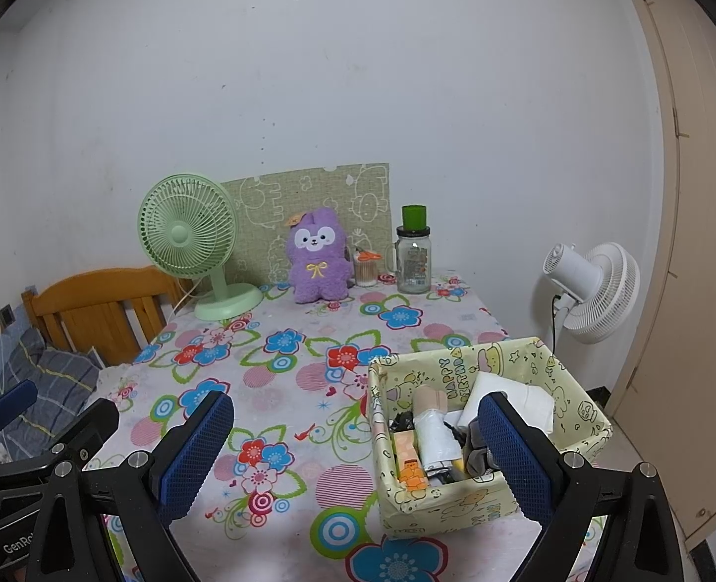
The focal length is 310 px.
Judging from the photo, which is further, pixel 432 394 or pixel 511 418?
pixel 432 394

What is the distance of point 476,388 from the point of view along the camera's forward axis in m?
0.266

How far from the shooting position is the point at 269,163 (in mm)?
675

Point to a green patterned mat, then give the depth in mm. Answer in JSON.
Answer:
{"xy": [308, 192], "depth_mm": 708}

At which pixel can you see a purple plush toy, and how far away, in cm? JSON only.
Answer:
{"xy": [318, 259], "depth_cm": 64.6}

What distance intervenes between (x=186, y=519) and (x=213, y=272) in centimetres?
53.5

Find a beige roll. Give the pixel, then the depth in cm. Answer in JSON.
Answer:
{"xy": [429, 398], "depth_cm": 27.5}

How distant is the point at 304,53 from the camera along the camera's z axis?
56.7 cm

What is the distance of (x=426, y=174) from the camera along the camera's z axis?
2.294ft

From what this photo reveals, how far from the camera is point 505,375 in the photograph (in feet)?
1.000

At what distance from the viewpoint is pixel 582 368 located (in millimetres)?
982

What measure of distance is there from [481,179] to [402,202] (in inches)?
8.66

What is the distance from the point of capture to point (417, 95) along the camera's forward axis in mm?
622

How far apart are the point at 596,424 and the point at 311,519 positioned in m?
0.271

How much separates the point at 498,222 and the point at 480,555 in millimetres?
759

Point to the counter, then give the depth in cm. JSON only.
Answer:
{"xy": [308, 529], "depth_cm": 21.4}

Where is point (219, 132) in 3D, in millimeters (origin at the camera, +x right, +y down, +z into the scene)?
(-340, -399, 631)

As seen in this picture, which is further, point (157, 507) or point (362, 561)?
point (362, 561)

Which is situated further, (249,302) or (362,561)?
(249,302)

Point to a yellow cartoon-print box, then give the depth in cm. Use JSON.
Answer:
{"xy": [462, 509], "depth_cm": 16.9}

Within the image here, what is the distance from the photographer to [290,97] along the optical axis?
61.3 centimetres

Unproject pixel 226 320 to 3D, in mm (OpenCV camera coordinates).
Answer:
(-282, 62, 611)

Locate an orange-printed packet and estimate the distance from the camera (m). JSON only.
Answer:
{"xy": [412, 467], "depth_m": 0.211}
